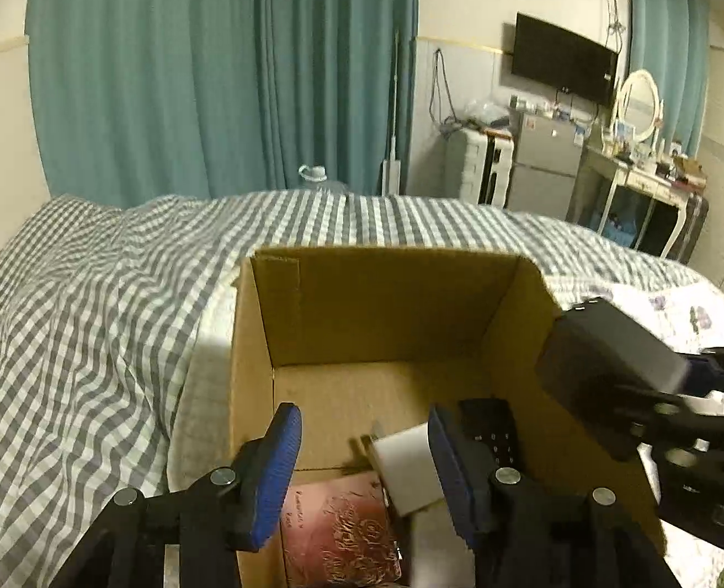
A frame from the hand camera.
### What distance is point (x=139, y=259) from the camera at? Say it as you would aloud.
Thirty-three centimetres.

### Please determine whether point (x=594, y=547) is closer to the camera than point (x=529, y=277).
Yes.

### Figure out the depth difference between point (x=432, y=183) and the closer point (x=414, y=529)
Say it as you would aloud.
One hundred ninety-three centimetres.

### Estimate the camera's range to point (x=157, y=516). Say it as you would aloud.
Six centimetres.

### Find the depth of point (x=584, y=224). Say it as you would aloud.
One hundred ninety-two centimetres.

